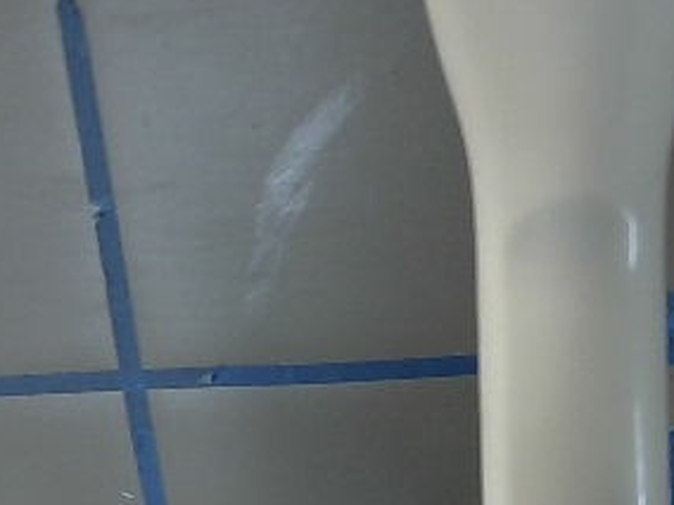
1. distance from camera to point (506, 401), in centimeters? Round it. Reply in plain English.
The camera sees point (506, 401) at a depth of 13 cm.
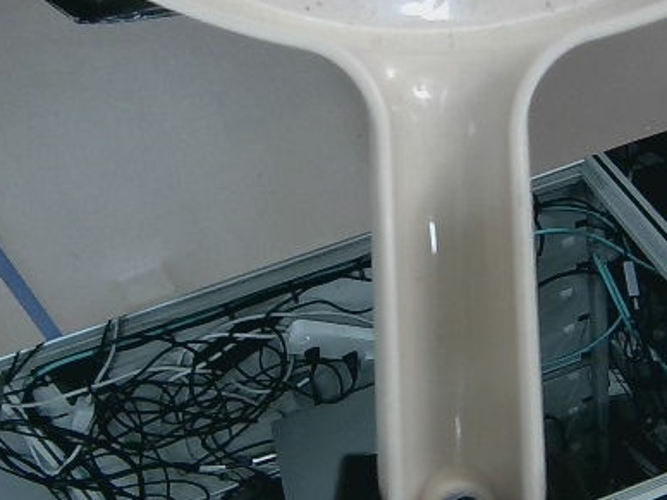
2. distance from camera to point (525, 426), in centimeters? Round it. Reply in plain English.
The camera sees point (525, 426) at a depth of 15 cm.
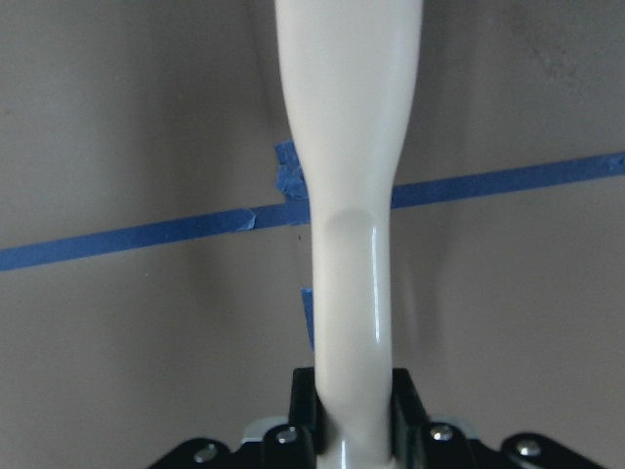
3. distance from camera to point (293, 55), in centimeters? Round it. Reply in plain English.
The camera sees point (293, 55) at a depth of 12 cm.
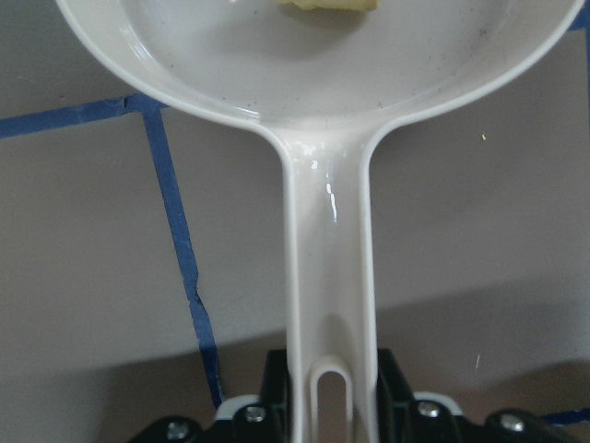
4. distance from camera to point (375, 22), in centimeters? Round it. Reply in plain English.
The camera sees point (375, 22) at a depth of 22 cm.
